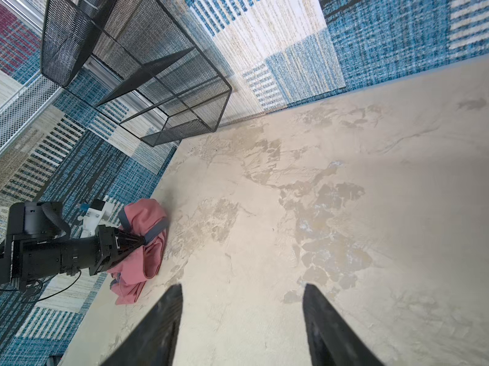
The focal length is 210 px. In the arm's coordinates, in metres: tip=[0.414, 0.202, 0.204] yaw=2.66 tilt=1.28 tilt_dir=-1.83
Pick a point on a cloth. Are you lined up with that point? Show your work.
Cloth: pixel (138, 267)
Going straight down, the gripper lands at: (352, 342)
Error right in the picture: about -0.386 m
Error up in the picture: about 0.147 m
Picture right, in the arm's axes = (cos(yaw), sin(yaw)) = (cos(2.66), sin(2.66)) = (-0.886, 0.463)
Picture up, in the arm's axes = (-sin(yaw), cos(yaw)) = (-0.463, -0.886)
Move = error right * picture right + error up * picture up = -0.386 * (-0.886, 0.463) + 0.147 * (-0.463, -0.886) = (0.274, -0.309) m
Target = tip + move = (0.414, 0.202) + (0.274, -0.309) = (0.688, -0.107) m
Distance to move = sqrt(0.274^2 + (-0.309)^2) = 0.413 m
Lined up (within 0.02 m)? 0.413 >= 0.02, so no
